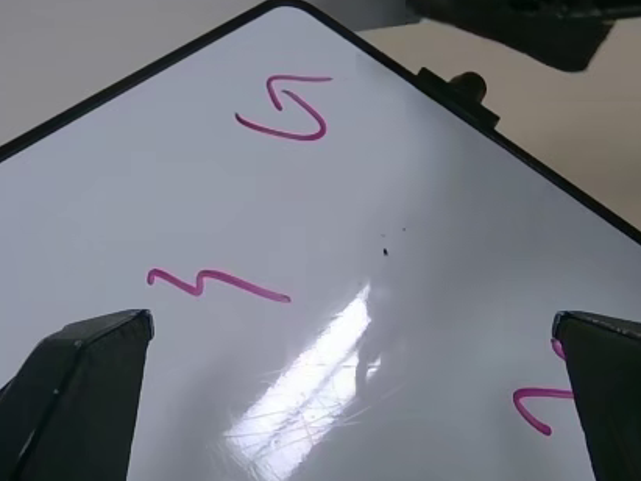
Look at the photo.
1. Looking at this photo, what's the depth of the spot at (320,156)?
200 millimetres, roughly.
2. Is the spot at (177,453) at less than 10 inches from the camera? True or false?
True
